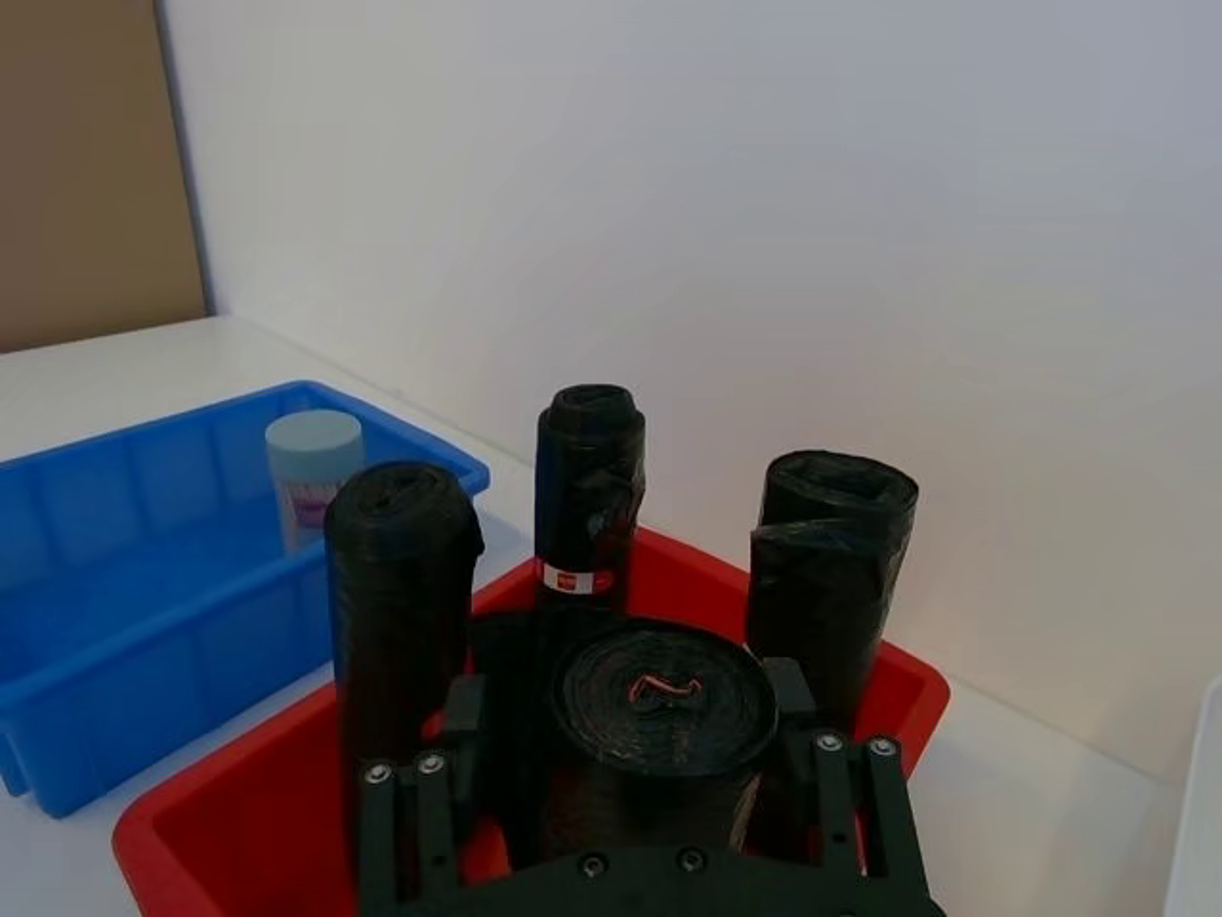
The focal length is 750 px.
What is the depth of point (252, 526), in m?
0.46
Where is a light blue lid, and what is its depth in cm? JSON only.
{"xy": [316, 447], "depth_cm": 38.9}
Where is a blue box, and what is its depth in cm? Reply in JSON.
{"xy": [138, 511], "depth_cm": 42.2}
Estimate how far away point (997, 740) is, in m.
0.37
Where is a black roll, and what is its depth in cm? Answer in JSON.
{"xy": [829, 543], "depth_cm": 22.2}
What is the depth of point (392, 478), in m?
0.21
